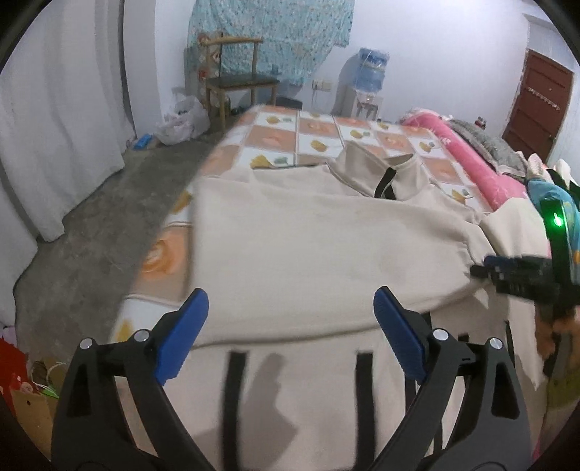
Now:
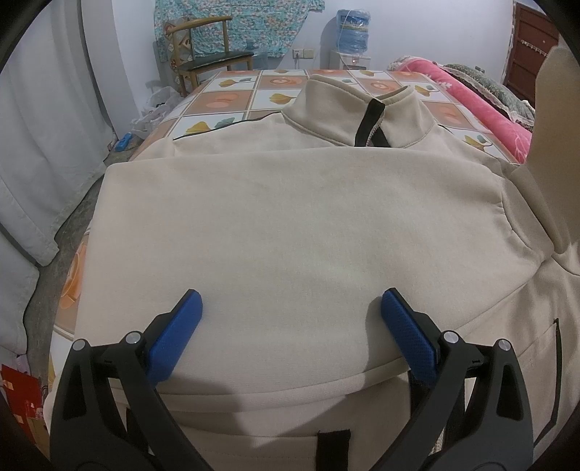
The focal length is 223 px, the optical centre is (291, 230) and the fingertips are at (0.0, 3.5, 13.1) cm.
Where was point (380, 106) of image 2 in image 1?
[393, 172]
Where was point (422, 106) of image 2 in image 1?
[421, 169]
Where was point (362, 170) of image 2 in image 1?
[380, 213]
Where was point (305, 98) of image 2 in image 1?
[345, 158]
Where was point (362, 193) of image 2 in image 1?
[379, 227]
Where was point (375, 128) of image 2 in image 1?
[388, 185]
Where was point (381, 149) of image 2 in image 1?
[391, 202]
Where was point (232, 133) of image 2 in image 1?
[295, 175]
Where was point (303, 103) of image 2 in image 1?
[343, 162]
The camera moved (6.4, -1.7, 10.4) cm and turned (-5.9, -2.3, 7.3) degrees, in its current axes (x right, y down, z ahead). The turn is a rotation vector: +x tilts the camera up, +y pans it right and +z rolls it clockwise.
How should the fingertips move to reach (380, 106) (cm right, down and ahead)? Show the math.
Match in image 1: (393, 172)
Lens distortion: too large to triangulate
Estimated depth: about 17.6 cm
Right of the camera: about 8.5 cm
Down from the camera: about -11.8 cm
From the fingertips = (right, down, depth) - fingertips = (8.5, -11.8, 17.6) - (0.0, 3.5, 13.1) = (8.5, -15.3, 4.5) cm
If I closed now, would that point be between the fingertips? no
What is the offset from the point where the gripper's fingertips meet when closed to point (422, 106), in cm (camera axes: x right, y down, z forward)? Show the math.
Match in image 1: (421, 169)
Lens distortion: too large to triangulate
Estimated depth: about 20.2 cm
Right of the camera: about 15.7 cm
Down from the camera: about -14.9 cm
From the fingertips = (right, down, depth) - fingertips = (15.7, -14.9, 20.2) - (0.0, 3.5, 13.1) = (15.7, -18.4, 7.1) cm
If I closed now, would that point be between the fingertips? no
